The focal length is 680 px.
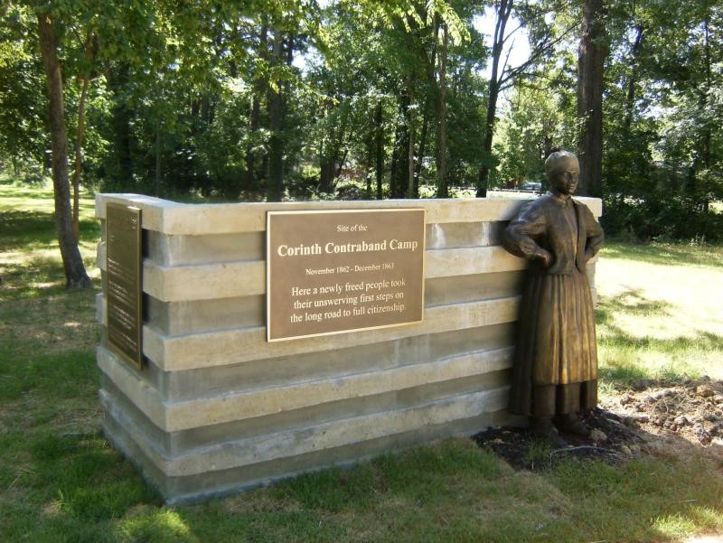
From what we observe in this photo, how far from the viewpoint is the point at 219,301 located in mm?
3584

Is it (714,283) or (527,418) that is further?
(714,283)

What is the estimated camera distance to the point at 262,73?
991 centimetres

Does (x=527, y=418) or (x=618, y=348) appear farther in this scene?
(x=618, y=348)

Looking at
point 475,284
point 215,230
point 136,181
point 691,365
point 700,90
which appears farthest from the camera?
point 136,181

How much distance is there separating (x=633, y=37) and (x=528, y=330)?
25.8m

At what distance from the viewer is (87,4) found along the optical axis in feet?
21.4

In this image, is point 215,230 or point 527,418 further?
point 527,418

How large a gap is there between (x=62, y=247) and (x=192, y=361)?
24.0 feet

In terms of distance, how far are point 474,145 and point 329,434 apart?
79.3 feet

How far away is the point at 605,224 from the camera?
21.9 m

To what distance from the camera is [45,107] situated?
15336mm

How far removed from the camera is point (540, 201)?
4438 mm

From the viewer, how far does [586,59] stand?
63.2 feet

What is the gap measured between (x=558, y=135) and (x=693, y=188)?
16.7 ft

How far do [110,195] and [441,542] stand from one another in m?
2.83

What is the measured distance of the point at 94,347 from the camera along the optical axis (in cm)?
683

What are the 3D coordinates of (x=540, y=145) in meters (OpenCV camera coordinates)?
(8.20, -5.74, 30.95)

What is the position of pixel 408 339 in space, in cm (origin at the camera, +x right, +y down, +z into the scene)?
(30, 43, 429)

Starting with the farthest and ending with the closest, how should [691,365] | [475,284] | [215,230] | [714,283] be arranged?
[714,283], [691,365], [475,284], [215,230]

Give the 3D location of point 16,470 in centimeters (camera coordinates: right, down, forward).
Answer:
(-206, 119, 405)

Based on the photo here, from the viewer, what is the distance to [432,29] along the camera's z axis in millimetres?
24500

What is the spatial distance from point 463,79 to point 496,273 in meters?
25.5
